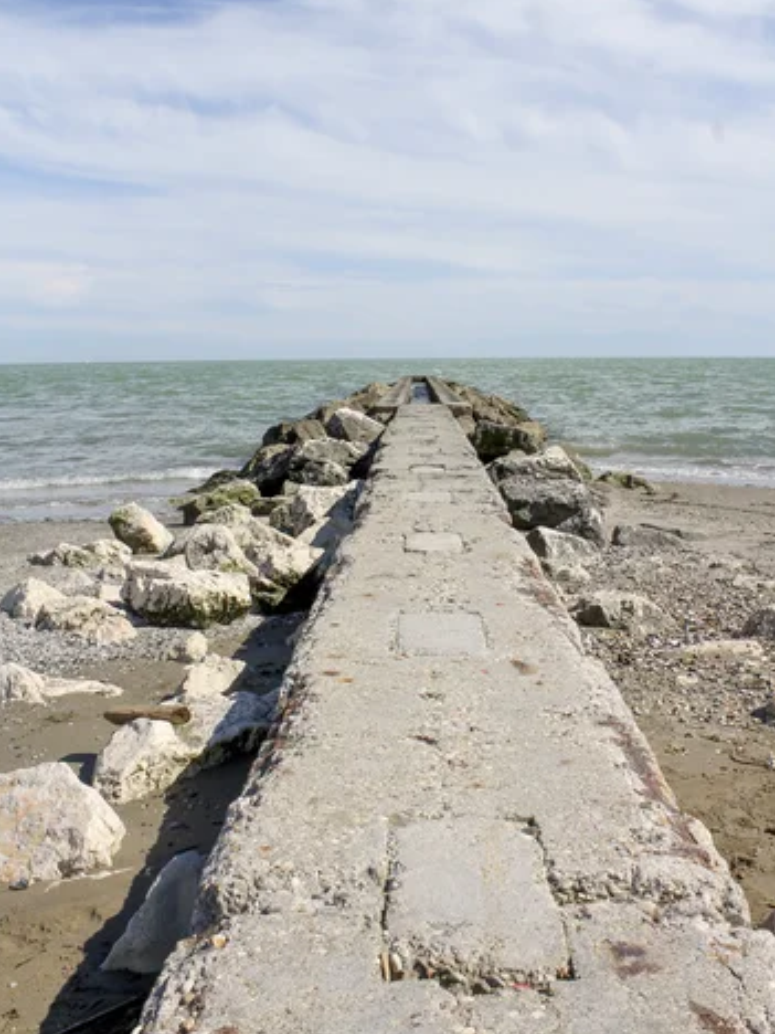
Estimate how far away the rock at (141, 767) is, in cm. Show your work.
Endpoints: (95, 761), (190, 761)
Physical size: about 33.4 cm
Size in the image = 190 - 95 = 95 px
Focal length: about 1020 px
Depth = focal length * physical size / size in the image = 1020 * 33.4 / 95 = 358.6 cm
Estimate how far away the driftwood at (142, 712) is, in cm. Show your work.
Endpoints: (103, 714), (190, 714)
Physical size: about 35.2 cm
Size in the image = 190 - 103 = 87 px
Depth = focal length * physical size / size in the image = 1020 * 35.2 / 87 = 412.7 cm
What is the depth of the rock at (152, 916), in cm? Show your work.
Endpoints: (196, 850), (120, 972)
Physical size: about 37.3 cm
Size in the image = sqrt((196 - 120)^2 + (972 - 850)^2) = 144 px
Depth = focal length * physical size / size in the image = 1020 * 37.3 / 144 = 264.2 cm
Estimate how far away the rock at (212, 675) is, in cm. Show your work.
Endpoints: (179, 693), (245, 663)
Physical size: about 32.2 cm
Size in the image = sqrt((245 - 179)^2 + (693 - 663)^2) = 72 px
Depth = focal length * physical size / size in the image = 1020 * 32.2 / 72 = 456.2 cm
